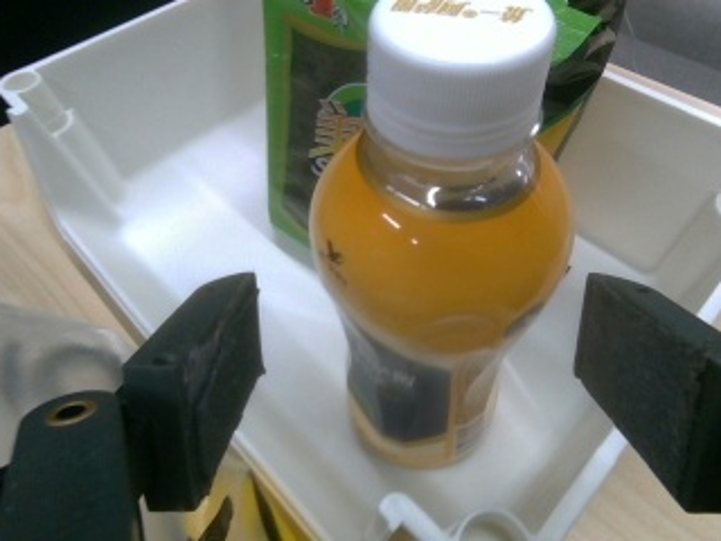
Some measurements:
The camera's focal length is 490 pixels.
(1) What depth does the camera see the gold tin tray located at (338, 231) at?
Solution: Can't see any gold tin tray.
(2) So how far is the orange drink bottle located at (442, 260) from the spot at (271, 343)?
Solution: 6.2 in.
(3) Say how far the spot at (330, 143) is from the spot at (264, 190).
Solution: 3.9 in.
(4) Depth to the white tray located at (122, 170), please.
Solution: 11.5 in.
